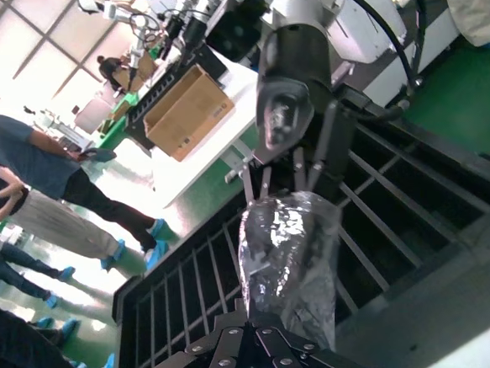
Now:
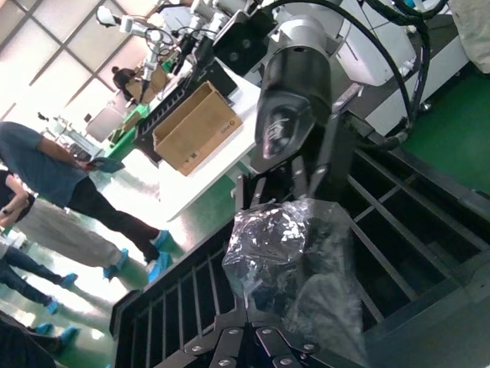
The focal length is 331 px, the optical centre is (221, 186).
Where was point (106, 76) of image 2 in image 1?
[92, 66]
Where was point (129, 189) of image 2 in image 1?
[122, 179]
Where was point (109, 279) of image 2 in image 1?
[107, 270]
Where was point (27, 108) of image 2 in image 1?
[12, 102]
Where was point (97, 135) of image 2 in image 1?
[86, 127]
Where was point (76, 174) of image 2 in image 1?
[69, 166]
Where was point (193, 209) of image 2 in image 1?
[188, 195]
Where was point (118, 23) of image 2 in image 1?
[101, 9]
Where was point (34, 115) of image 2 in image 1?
[20, 109]
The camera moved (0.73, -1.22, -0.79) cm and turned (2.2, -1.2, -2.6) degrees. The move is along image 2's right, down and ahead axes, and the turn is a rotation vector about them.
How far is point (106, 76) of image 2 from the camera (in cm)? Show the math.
Match in image 1: (92, 66)
Lens distortion: small
Without the rotation = (92, 66) rotated by (-2.2, 1.2, 2.6) degrees = (107, 76)
Disparity in x = 107 - 106 = 1 px, too small to triangulate
Depth by eye ≈ 611.0 cm
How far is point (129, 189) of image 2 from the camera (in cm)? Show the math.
Match in image 1: (122, 179)
Lens distortion: small
Without the rotation = (122, 179) rotated by (-2.2, 1.2, 2.6) degrees = (130, 187)
Disparity in y = 187 - 189 = -2 px, too small to triangulate
Depth by eye ≈ 409.3 cm
